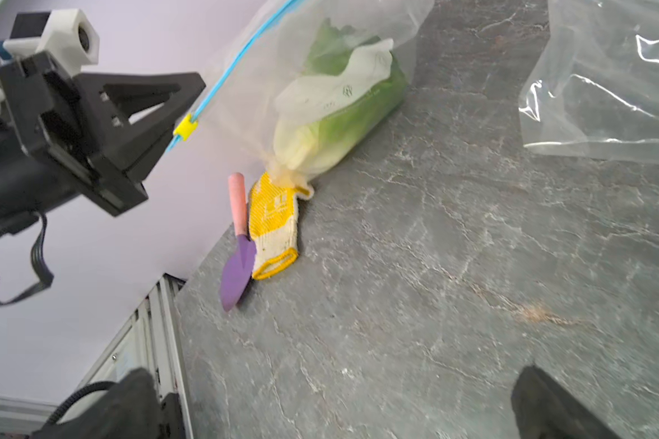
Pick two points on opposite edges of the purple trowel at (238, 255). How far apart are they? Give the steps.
Real span ≈ 18.1 cm
Edge pixels: (234, 306), (244, 185)
Span in the image = √((244 - 234)² + (306 - 185)²) = 121 px
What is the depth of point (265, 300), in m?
0.47
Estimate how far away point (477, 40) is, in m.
0.44
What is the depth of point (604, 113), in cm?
31.1
